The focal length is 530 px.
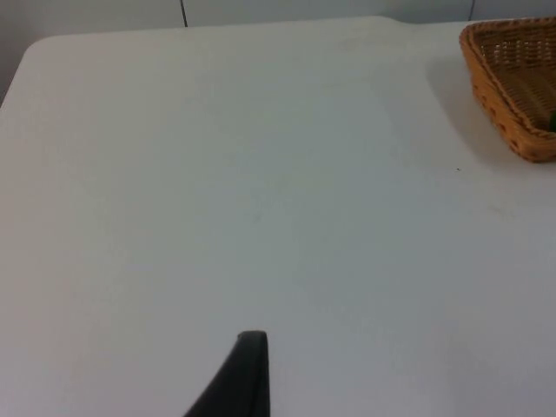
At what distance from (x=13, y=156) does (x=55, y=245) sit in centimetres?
14.4

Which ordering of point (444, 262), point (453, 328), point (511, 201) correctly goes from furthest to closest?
point (511, 201)
point (444, 262)
point (453, 328)

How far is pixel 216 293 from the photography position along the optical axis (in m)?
0.46

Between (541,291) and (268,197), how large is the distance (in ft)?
0.85

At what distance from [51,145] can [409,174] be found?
0.39 m

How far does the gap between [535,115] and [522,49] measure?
0.303 feet

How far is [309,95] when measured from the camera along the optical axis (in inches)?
24.99

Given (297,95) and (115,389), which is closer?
(115,389)

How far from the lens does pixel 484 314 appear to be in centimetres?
44.3

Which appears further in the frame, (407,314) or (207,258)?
(207,258)

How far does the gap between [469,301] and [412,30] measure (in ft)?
1.38

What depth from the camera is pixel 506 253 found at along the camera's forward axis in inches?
18.96

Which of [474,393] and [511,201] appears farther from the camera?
[511,201]

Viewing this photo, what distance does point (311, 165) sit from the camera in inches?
22.02

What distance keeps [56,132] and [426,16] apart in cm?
51.6

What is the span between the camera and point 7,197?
535 mm

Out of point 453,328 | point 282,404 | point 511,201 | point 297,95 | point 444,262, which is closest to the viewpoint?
point 282,404

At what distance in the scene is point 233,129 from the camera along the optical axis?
0.60 m

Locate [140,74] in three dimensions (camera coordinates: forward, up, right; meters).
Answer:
(0.669, 0.180, -0.176)

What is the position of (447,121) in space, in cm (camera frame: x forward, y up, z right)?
(60.1, 10.9, 18.7)

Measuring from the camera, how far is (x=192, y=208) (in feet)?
1.71

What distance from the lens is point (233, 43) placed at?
71.1cm

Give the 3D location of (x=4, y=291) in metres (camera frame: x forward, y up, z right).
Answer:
(0.462, -0.063, -0.238)
